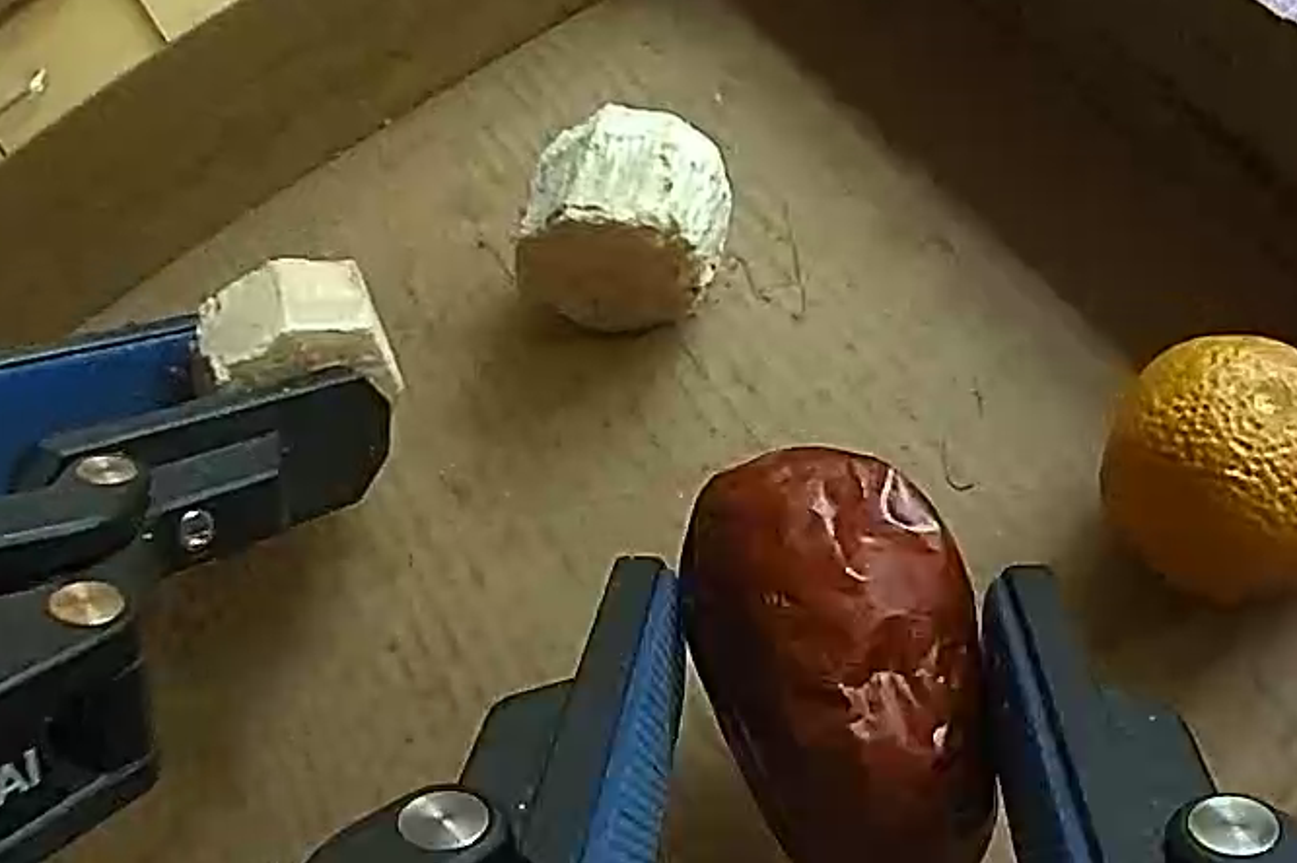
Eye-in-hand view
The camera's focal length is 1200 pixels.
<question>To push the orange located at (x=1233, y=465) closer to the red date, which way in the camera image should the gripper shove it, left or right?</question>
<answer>Left.</answer>
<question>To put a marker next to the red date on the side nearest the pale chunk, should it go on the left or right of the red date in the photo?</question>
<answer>Left.</answer>
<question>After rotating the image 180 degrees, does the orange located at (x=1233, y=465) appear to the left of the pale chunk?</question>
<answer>Yes.</answer>
